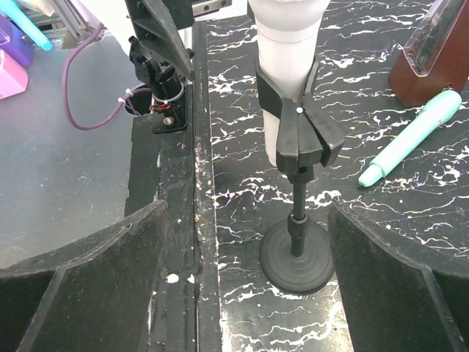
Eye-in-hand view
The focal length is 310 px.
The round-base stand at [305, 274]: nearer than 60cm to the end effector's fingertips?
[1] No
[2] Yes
[2]

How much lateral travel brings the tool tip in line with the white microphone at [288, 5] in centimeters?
Right: 2cm.

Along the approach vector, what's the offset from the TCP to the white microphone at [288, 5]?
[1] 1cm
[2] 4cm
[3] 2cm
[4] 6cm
[4]

